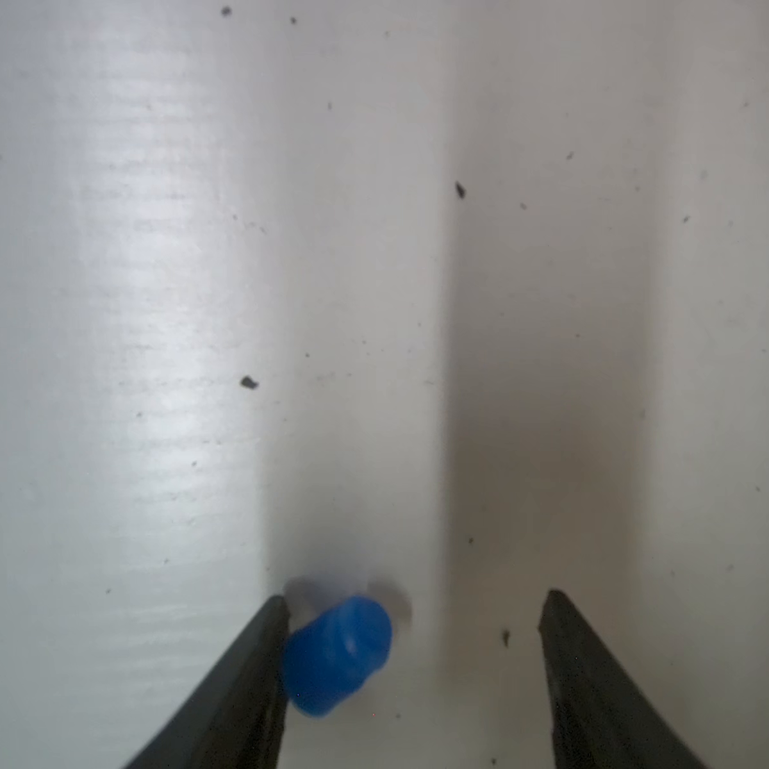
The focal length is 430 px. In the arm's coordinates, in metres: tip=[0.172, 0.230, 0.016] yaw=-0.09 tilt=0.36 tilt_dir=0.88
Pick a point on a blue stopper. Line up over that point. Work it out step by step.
Blue stopper: pixel (339, 650)
Going straight down, the gripper lands at: (399, 586)
Offset right in the picture ≈ -0.016 m
Offset up in the picture ≈ 0.000 m
Picture right, in the arm's axes = (cos(yaw), sin(yaw)) = (cos(-0.09), sin(-0.09)) = (0.996, -0.090)
Picture up, in the arm's axes = (-sin(yaw), cos(yaw)) = (0.090, 0.996)
Move = offset right * picture right + offset up * picture up = -0.016 * (0.996, -0.090) + 0.000 * (0.090, 0.996) = (-0.016, 0.001) m
Target = tip + move = (0.172, 0.230) + (-0.016, 0.001) = (0.156, 0.231) m
Length of the move = sqrt((-0.016)^2 + 0.001^2) = 0.016 m
Already lined up (within 0.02 m)? 0.016 < 0.02, so yes
